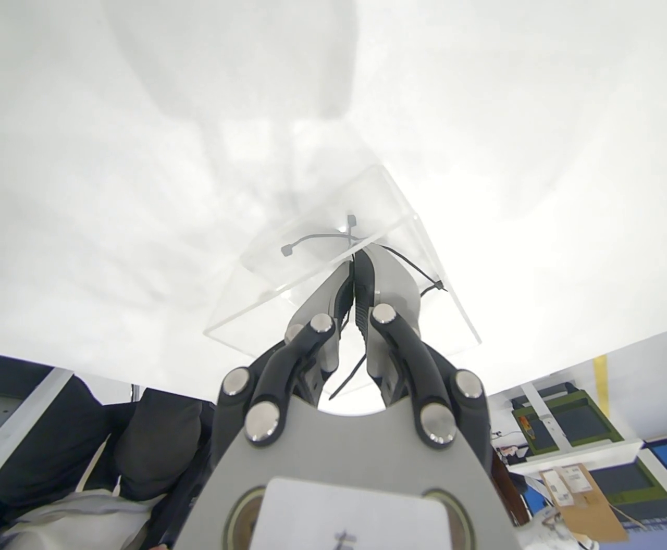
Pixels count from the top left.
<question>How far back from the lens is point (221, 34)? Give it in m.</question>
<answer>0.07 m or so.</answer>
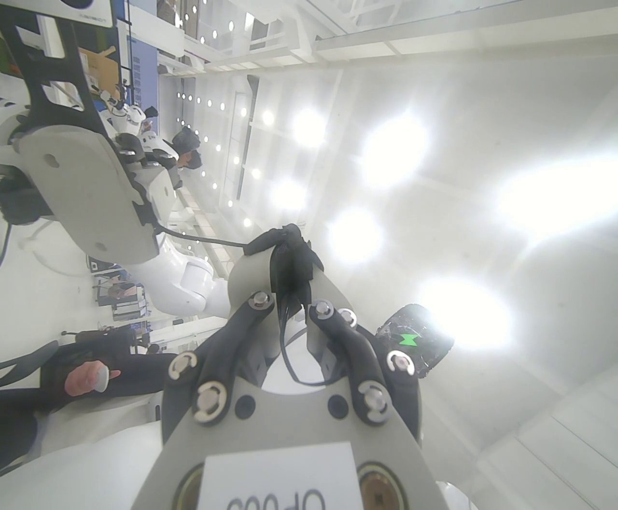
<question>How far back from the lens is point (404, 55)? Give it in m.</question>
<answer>3.95 m or so.</answer>
